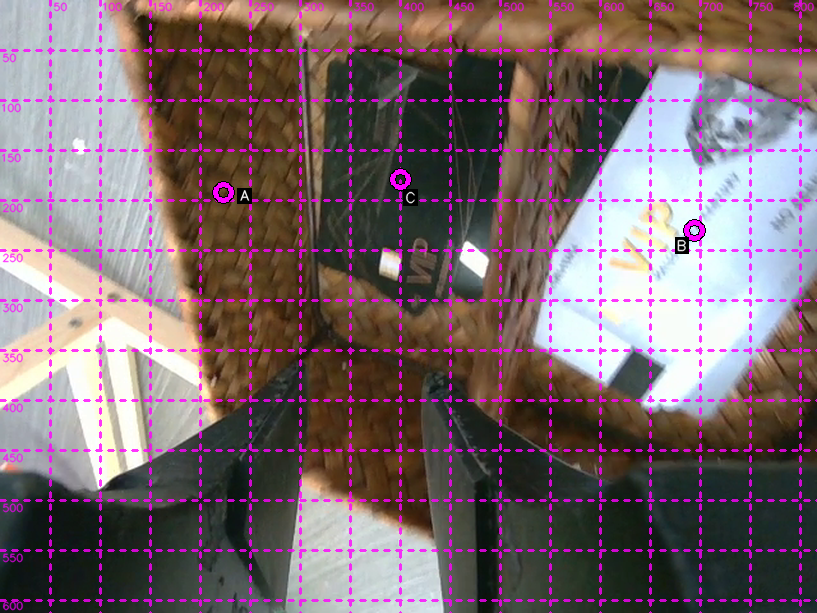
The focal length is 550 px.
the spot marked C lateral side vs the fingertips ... right
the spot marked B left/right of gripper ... right
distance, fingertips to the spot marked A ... 78 mm
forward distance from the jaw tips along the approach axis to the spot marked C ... 85 mm
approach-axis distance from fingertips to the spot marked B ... 42 mm
